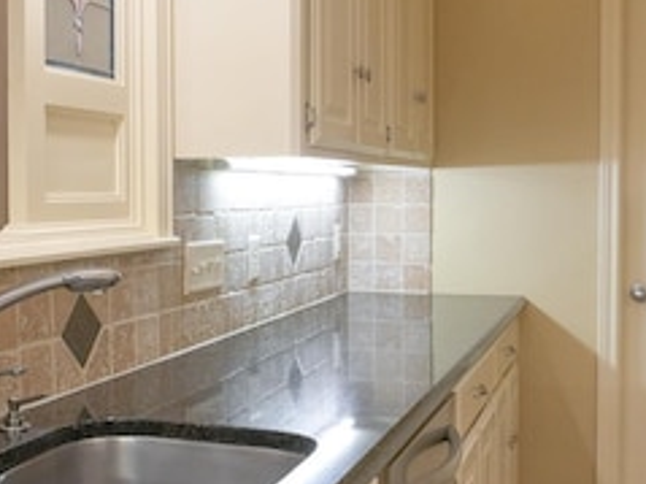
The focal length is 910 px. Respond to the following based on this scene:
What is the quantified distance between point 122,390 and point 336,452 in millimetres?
576

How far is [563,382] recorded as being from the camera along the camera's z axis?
3210 millimetres

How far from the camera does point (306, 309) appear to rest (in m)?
2.87

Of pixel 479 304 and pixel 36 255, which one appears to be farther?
pixel 479 304

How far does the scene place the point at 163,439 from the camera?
1.50m

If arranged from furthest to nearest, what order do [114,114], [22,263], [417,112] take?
[417,112] → [114,114] → [22,263]

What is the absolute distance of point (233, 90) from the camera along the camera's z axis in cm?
198

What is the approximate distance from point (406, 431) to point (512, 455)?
5.03 ft

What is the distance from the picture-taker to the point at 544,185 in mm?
3191

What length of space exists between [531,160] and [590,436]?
968mm

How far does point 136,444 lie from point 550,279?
6.69ft

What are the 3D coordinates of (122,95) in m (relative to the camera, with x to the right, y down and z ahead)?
(-0.43, -0.31, 1.90)

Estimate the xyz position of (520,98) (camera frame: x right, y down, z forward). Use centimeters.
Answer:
(68, -50, 320)

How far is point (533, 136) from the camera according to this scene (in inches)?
126

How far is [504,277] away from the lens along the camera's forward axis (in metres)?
3.24

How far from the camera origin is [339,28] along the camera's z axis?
217 cm

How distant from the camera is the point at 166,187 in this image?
199cm

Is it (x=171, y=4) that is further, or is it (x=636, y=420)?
(x=636, y=420)

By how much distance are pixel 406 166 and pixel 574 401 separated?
1.03 m

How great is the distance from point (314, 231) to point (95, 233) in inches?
49.6

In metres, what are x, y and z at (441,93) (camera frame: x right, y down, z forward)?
(0.42, -0.53, 3.27)

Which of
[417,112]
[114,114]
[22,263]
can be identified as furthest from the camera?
[417,112]
